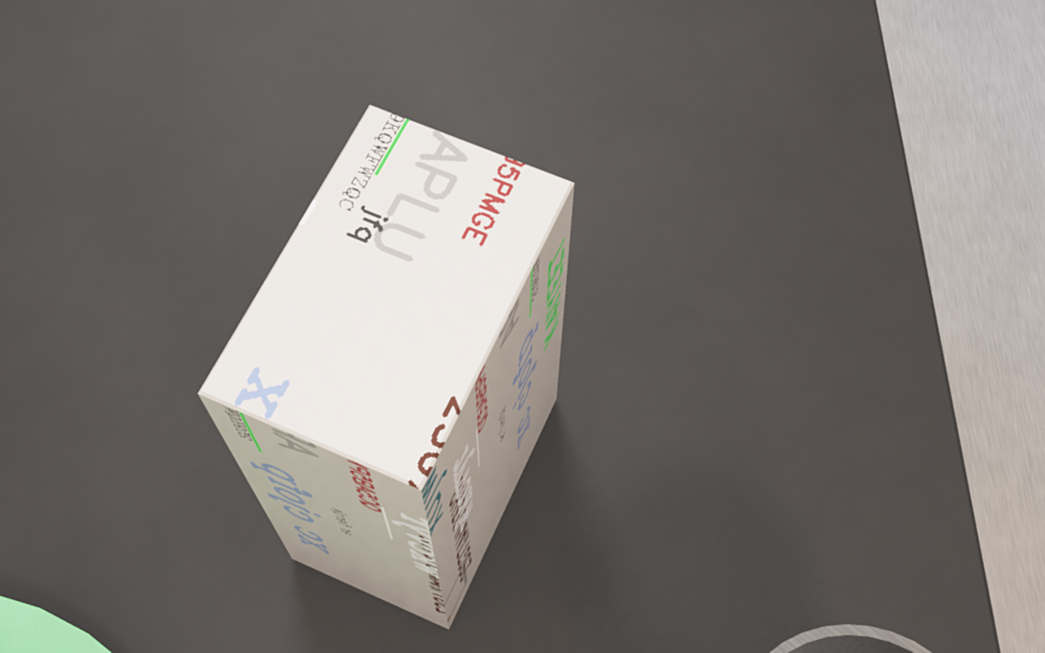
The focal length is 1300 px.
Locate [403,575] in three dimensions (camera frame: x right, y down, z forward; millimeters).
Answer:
(-38, 79, 414)

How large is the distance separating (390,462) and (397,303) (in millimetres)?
44

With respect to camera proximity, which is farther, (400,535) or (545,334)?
(545,334)

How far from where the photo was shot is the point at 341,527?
0.393 m

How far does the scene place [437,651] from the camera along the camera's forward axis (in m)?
0.459

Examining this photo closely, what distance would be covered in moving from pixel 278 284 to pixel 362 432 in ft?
0.157

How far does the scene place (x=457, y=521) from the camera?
0.390m

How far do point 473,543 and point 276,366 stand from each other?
130 mm

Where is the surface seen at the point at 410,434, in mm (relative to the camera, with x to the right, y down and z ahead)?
(-28, 27, 325)

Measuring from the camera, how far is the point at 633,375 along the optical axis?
1.655ft

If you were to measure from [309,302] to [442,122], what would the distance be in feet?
0.751

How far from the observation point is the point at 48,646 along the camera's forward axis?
44.4 cm

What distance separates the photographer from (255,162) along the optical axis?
54.4 centimetres

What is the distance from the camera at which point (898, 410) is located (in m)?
0.499

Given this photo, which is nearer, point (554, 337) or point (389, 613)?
point (554, 337)

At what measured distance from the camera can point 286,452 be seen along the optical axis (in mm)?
343

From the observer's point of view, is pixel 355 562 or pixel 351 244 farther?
pixel 355 562
